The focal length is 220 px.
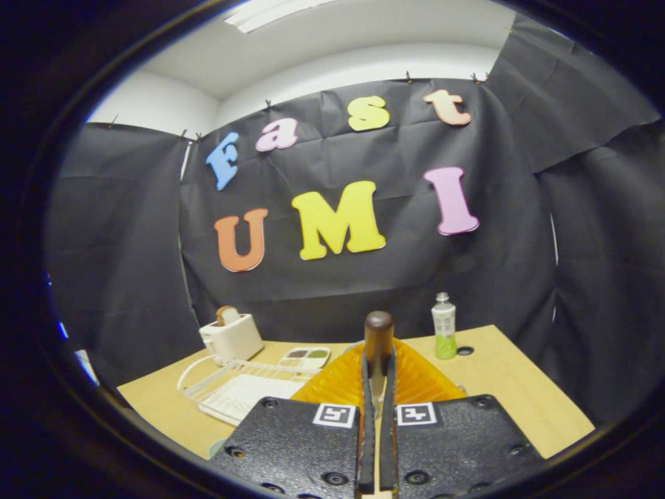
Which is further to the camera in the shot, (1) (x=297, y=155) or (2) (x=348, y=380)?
(1) (x=297, y=155)

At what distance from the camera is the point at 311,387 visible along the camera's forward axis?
0.086 m

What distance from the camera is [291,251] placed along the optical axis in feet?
3.084

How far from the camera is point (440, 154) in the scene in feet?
2.550

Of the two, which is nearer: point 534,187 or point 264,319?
point 534,187

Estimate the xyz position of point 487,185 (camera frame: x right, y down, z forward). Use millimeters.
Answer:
(619, -316, 721)

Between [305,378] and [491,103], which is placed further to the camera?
[491,103]

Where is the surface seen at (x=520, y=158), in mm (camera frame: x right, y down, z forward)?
(784, -480, 629)

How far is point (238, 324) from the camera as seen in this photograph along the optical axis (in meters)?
0.682

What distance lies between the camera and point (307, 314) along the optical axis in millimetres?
918

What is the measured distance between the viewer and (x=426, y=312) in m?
0.789

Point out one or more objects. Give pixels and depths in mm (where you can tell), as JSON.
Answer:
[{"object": "orange ribbed vessel", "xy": [413, 378]}, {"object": "white wire dish rack", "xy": [233, 391]}, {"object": "small compartment tray", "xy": [305, 355], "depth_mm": 670}, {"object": "white toaster", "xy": [232, 338], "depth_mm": 626}, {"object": "spoon", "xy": [377, 331], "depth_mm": 104}, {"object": "wooden table", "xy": [518, 395], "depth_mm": 216}]

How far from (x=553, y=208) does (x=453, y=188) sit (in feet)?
1.485

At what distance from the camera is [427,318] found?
2.585 feet

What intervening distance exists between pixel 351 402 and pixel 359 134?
105.2 centimetres

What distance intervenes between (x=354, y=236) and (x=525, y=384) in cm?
80.2

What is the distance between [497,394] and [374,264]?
67.5cm

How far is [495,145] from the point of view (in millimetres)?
683
